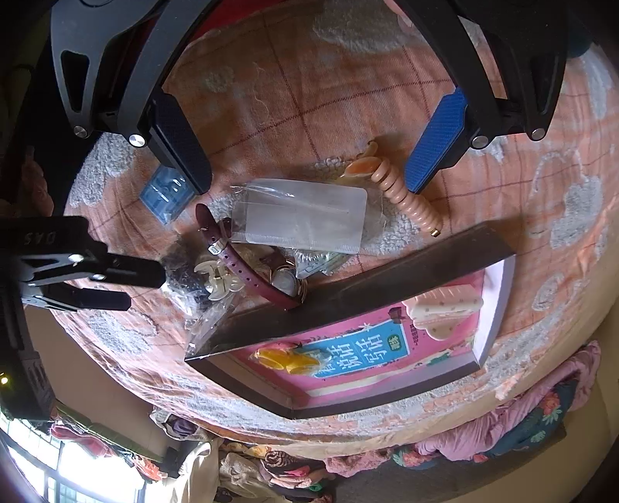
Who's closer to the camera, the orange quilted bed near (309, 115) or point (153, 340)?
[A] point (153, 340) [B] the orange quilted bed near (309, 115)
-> [B]
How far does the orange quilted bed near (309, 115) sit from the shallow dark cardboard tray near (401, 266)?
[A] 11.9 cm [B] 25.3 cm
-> [A]
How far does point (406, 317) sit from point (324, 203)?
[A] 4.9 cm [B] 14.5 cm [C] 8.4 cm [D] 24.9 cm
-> [B]
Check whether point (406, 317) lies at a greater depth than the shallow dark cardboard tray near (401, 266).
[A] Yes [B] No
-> [A]
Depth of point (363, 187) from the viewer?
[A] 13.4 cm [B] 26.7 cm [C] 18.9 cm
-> [A]
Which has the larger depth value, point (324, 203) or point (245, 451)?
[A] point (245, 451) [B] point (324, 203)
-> [A]
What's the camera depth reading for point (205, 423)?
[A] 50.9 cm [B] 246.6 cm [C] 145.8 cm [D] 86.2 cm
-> [A]
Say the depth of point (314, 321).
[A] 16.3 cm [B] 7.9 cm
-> [A]
